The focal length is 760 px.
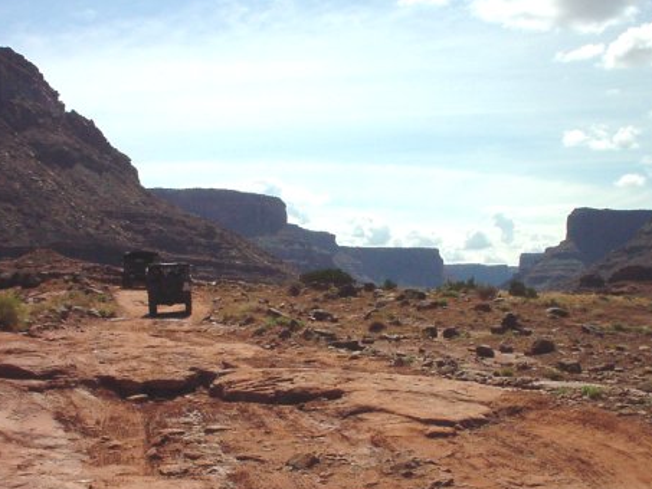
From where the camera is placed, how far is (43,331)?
17.8 m

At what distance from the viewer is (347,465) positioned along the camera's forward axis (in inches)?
316

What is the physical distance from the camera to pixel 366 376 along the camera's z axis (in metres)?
11.5

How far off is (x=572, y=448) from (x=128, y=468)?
192 inches

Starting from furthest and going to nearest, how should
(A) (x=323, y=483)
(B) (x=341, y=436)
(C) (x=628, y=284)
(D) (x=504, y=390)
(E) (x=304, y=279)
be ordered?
(C) (x=628, y=284), (E) (x=304, y=279), (D) (x=504, y=390), (B) (x=341, y=436), (A) (x=323, y=483)

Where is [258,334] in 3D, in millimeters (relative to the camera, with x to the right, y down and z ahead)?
(-1616, 2152, 18078)

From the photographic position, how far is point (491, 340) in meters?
17.0

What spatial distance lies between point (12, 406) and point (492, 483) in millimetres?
6076

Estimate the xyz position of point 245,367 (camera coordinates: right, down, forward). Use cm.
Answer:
(-133, 203, 1244)

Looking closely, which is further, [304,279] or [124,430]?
[304,279]

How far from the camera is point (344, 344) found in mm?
15626

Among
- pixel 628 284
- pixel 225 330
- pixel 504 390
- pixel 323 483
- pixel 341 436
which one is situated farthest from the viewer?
pixel 628 284

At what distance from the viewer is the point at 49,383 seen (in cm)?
1068

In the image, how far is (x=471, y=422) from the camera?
30.6ft

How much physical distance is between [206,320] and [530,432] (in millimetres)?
15336

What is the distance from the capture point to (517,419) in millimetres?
9521

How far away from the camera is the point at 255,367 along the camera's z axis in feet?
41.0

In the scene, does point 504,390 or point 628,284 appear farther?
point 628,284

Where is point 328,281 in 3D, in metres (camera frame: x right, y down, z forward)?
(0.14, 1.85, 38.13)

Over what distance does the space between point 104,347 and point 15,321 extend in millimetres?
4866

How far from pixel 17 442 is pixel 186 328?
462 inches

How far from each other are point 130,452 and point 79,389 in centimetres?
261

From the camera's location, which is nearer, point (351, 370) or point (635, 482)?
point (635, 482)
